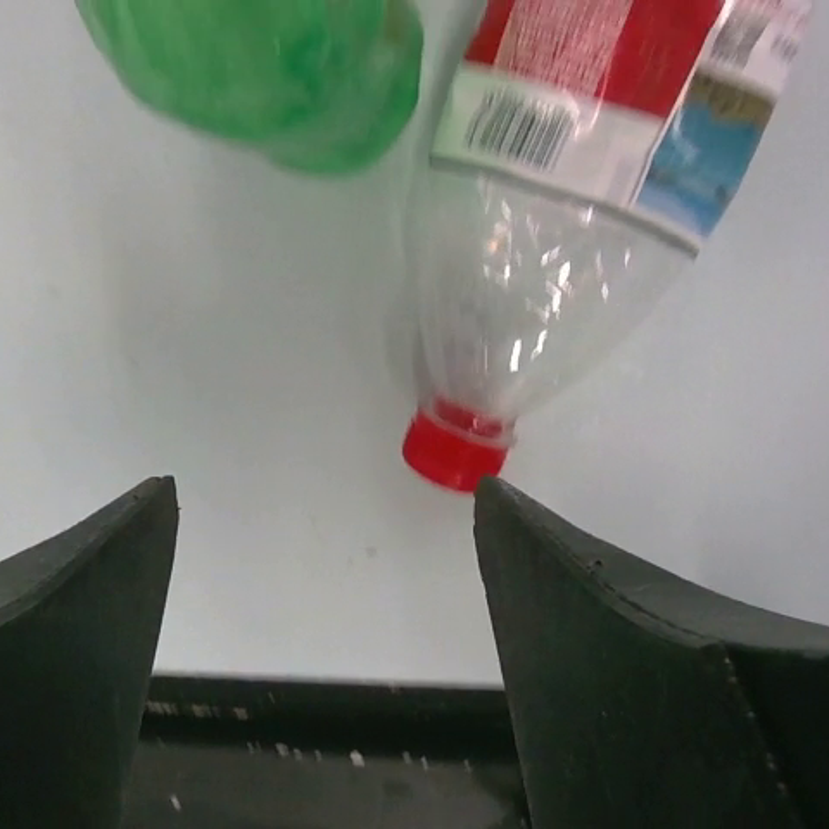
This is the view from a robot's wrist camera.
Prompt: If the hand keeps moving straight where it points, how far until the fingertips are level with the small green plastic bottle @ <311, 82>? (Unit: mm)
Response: 43 mm

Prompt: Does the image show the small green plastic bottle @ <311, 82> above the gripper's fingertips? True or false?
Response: true

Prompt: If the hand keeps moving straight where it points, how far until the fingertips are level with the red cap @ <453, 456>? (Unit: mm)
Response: 38 mm

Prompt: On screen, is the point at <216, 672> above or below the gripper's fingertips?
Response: below

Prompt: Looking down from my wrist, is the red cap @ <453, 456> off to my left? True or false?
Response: false

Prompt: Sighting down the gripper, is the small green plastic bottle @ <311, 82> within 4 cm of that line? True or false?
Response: false

